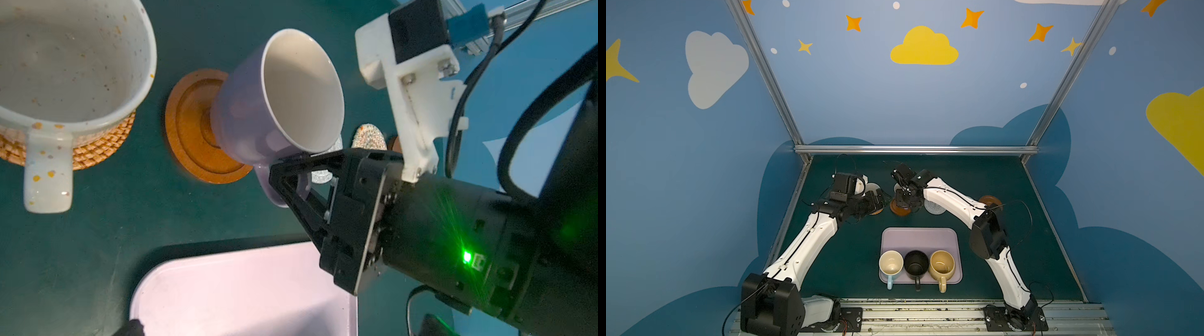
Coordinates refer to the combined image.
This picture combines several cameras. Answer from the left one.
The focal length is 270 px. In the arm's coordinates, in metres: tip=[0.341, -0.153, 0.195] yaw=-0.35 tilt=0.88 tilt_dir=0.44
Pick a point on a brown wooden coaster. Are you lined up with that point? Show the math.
Brown wooden coaster: at (191, 139)
Going straight down, the gripper lands at: (139, 252)
Offset right in the image ≈ 0.038 m
Offset up in the image ≈ 0.094 m
Image right, in the arm's axes = (cos(yaw), sin(yaw)) = (cos(-0.35), sin(-0.35)) = (0.939, -0.343)
Image up, in the arm's axes = (-sin(yaw), cos(yaw)) = (0.343, 0.939)
Move = offset right · image right + offset up · image up = 0.038 · (0.939, -0.343) + 0.094 · (0.343, 0.939) = (0.068, 0.075) m
Target = tip + move = (0.341, -0.153) + (0.068, 0.075) = (0.409, -0.078) m
Length of the move = √(0.068² + 0.075²) = 0.101 m
Lined up (within 0.02 m)? 0.101 ≥ 0.02, so no
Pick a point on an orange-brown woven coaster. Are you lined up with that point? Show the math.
Orange-brown woven coaster: at (97, 149)
Going straight down, the gripper lands at: (139, 252)
Offset right in the image ≈ -0.034 m
Offset up in the image ≈ 0.077 m
Image right, in the arm's axes = (cos(yaw), sin(yaw)) = (cos(-0.35), sin(-0.35)) = (0.939, -0.343)
Image up, in the arm's axes = (-sin(yaw), cos(yaw)) = (0.343, 0.939)
Move = offset right · image right + offset up · image up = -0.034 · (0.939, -0.343) + 0.077 · (0.343, 0.939) = (-0.006, 0.084) m
Target = tip + move = (0.341, -0.153) + (-0.006, 0.084) = (0.335, -0.069) m
Length of the move = √((-0.006)² + 0.084²) = 0.084 m
Lined up (within 0.02 m)? 0.084 ≥ 0.02, so no
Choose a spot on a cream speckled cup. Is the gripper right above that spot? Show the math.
Cream speckled cup: at (21, 28)
Going straight down, the gripper lands at: (139, 252)
Offset right in the image ≈ -0.083 m
Offset up in the image ≈ 0.148 m
Image right, in the arm's axes = (cos(yaw), sin(yaw)) = (cos(-0.35), sin(-0.35)) = (0.939, -0.343)
Image up, in the arm's axes = (-sin(yaw), cos(yaw)) = (0.343, 0.939)
Move = offset right · image right + offset up · image up = -0.083 · (0.939, -0.343) + 0.148 · (0.343, 0.939) = (-0.027, 0.167) m
Target = tip + move = (0.341, -0.153) + (-0.027, 0.167) = (0.314, 0.014) m
Length of the move = √((-0.027)² + 0.167²) = 0.169 m
Lined up (within 0.02 m)? 0.169 ≥ 0.02, so no
